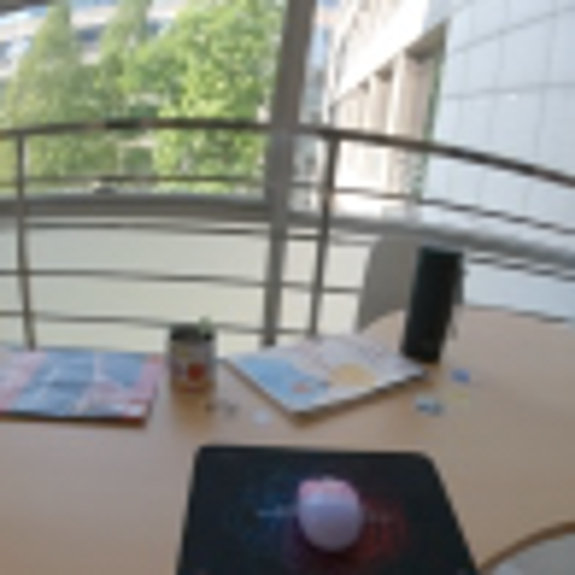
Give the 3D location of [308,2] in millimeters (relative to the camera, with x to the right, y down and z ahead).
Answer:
(54, -1149, 1807)

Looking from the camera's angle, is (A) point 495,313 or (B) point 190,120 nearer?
(A) point 495,313

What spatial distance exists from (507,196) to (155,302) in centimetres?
156.6

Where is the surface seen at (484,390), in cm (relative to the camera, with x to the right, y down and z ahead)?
(33.7, 16.7, 82.5)

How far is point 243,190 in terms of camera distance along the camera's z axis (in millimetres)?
2061

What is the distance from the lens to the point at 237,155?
2.006m

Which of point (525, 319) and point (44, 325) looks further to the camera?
point (44, 325)

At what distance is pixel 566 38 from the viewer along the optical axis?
2.545 m

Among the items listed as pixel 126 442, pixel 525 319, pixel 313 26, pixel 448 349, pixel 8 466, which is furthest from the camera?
pixel 313 26

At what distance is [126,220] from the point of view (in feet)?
6.802

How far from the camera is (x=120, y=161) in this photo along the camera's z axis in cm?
200.2

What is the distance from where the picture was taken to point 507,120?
131.32 inches

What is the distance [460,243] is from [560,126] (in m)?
1.269

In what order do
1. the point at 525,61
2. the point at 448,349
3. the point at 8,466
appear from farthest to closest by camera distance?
the point at 525,61, the point at 448,349, the point at 8,466

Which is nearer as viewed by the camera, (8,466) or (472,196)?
(8,466)

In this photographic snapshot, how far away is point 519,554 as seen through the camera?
1.341 metres

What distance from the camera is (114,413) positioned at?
0.656 metres

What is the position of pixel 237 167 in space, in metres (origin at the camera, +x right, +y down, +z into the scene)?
(-0.202, -0.490, 2.025)

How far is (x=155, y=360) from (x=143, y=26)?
1.658 meters

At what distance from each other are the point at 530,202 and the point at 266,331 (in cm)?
128.0

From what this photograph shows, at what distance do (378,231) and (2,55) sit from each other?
1.913 m

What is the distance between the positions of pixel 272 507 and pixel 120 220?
5.862 feet

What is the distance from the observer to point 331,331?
84.59 inches
